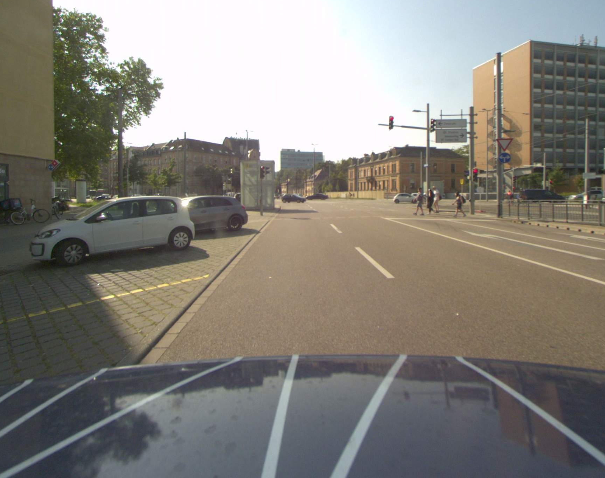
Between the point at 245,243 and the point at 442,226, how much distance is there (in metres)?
8.99

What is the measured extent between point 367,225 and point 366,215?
578cm

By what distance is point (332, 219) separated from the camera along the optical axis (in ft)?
57.8

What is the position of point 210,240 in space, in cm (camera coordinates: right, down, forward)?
(-316, 2, 1104)

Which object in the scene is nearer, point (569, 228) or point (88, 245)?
point (88, 245)

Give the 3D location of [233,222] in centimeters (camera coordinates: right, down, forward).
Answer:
(-272, -70, 1245)

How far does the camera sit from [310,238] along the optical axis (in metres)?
11.1

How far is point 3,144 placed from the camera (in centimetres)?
1365

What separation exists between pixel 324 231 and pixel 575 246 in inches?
308

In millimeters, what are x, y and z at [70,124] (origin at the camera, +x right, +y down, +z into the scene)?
(-18190, -8963, 23571)

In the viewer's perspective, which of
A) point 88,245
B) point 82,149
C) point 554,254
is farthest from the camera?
point 82,149

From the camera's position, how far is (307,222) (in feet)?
54.7

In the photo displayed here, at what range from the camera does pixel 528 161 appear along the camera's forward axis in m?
76.9

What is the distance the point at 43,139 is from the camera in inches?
623

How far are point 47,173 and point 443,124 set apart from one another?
23.3 meters

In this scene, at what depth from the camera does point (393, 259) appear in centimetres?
756

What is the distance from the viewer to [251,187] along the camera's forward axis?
2640 cm

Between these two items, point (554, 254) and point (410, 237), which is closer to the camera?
point (554, 254)

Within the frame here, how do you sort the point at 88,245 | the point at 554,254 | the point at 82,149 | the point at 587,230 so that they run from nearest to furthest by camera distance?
1. the point at 88,245
2. the point at 554,254
3. the point at 587,230
4. the point at 82,149

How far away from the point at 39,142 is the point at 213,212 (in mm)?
11554

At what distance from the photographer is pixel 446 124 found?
19.8 metres

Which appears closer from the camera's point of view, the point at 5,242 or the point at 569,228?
the point at 5,242

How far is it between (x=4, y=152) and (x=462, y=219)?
2283 centimetres
